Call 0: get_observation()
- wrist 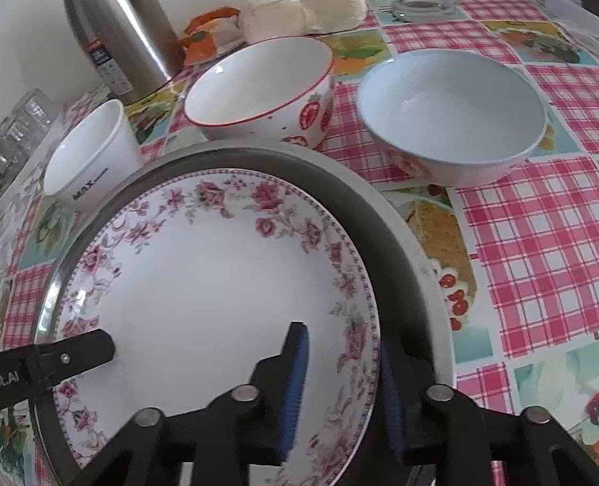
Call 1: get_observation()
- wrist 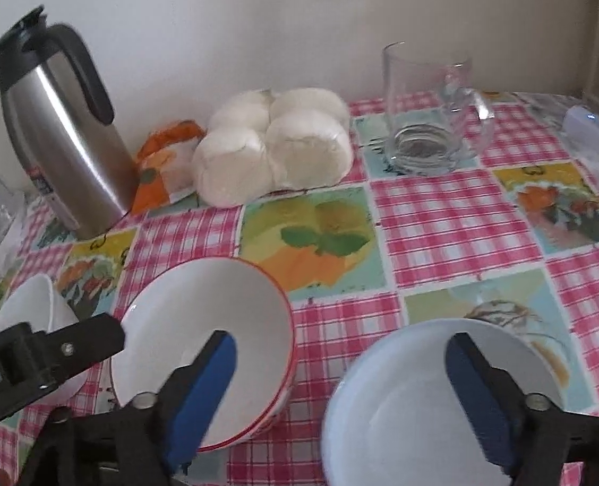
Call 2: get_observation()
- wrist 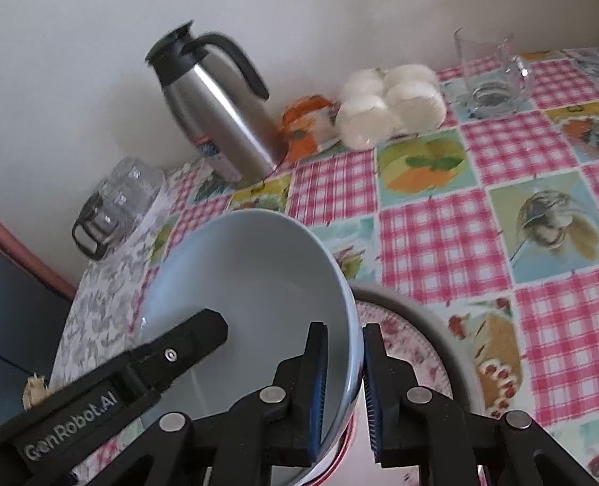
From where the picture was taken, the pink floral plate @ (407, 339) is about 217 millimetres away.
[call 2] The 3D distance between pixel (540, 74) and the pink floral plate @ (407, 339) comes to 470 millimetres.
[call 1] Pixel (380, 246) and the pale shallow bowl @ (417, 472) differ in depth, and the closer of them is the pale shallow bowl @ (417, 472).
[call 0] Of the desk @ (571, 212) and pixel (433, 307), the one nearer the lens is pixel (433, 307).
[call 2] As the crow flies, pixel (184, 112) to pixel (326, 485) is 479 millimetres.
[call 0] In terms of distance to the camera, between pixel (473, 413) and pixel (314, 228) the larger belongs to pixel (314, 228).
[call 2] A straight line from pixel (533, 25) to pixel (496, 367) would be 594 millimetres long.
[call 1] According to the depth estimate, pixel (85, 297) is 283 millimetres from the camera.
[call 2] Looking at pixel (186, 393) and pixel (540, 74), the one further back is pixel (540, 74).
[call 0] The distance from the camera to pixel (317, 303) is 141 millimetres.
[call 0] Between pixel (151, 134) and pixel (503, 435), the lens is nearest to pixel (503, 435).
